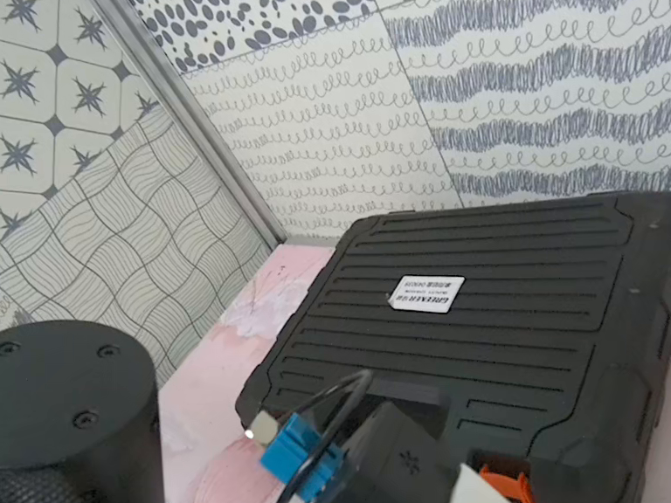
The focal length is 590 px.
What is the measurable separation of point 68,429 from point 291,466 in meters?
0.059

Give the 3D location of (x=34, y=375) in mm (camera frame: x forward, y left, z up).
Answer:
(169, 84, -33)

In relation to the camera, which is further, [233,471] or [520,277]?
[233,471]

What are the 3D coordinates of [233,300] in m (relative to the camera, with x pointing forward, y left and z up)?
(0.962, 0.162, -0.078)

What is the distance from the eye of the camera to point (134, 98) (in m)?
0.852

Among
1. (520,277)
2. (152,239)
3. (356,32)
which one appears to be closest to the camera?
(520,277)

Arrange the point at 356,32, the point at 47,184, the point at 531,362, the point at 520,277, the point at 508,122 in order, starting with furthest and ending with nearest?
the point at 47,184 > the point at 356,32 > the point at 508,122 > the point at 520,277 > the point at 531,362

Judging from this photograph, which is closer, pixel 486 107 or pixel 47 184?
pixel 486 107

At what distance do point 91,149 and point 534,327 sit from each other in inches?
24.57

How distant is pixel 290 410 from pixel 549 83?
0.352 metres

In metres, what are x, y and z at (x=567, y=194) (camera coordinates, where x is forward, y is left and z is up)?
(0.586, -0.235, 0.052)

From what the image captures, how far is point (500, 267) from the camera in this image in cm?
51.4

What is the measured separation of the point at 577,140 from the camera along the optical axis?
536 millimetres

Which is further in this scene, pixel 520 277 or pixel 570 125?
pixel 570 125

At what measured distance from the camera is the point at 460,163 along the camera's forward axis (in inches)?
25.38

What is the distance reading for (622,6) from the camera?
17.43 inches

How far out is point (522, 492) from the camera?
0.370m

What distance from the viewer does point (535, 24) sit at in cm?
49.3

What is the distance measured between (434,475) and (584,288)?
13.98 inches

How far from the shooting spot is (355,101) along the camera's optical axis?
0.682 metres

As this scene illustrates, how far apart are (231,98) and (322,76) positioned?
0.187 m

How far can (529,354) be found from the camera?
1.402 feet

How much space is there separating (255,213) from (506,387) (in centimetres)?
61.4
